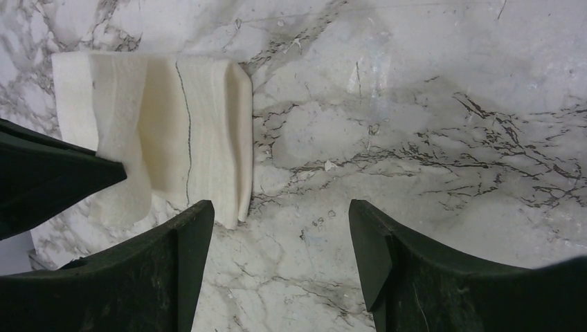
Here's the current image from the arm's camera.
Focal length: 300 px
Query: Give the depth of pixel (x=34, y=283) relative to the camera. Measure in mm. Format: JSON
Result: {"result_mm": 46}
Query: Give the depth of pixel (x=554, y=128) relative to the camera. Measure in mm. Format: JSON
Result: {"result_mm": 148}
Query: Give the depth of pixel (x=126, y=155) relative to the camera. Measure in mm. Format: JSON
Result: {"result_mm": 237}
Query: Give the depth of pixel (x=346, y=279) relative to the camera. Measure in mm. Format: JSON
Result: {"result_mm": 235}
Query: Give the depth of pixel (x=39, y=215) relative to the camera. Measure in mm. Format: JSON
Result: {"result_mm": 205}
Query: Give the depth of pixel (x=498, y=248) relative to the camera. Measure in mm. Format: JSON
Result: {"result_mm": 173}
